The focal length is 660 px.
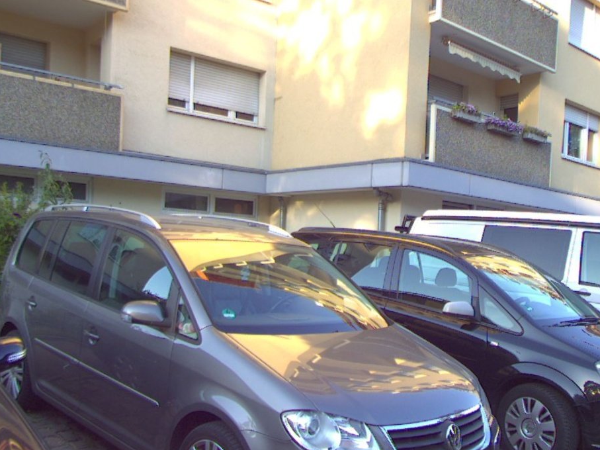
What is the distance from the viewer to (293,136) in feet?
48.7

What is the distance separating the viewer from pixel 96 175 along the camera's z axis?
42.2ft

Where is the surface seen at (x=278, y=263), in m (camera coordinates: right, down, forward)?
(-0.15, 0.25, 4.35)

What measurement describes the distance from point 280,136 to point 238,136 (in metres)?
1.03

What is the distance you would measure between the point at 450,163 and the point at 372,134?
176 centimetres

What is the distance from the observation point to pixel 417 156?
12.6 meters

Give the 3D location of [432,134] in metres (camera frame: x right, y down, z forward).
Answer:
(2.50, -1.63, 12.49)

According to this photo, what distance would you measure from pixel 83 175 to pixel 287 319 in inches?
392

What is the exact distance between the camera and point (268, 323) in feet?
11.5

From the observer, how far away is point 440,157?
41.1ft

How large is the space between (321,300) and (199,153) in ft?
33.4

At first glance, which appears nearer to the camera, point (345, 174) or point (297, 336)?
point (297, 336)

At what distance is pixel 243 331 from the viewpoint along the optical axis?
3388mm

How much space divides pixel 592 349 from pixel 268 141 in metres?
11.3

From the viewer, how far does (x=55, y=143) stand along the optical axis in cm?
1160

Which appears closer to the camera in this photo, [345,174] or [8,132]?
[8,132]

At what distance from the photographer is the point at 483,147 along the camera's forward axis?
13427 millimetres

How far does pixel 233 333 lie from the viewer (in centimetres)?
342

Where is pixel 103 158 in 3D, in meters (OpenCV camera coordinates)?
(-3.61, -1.17, 12.15)

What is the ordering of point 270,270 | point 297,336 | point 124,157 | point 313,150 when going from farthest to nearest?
1. point 313,150
2. point 124,157
3. point 270,270
4. point 297,336

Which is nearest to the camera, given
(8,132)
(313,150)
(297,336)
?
(297,336)

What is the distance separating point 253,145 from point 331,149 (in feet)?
6.67

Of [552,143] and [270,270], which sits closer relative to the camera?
[270,270]
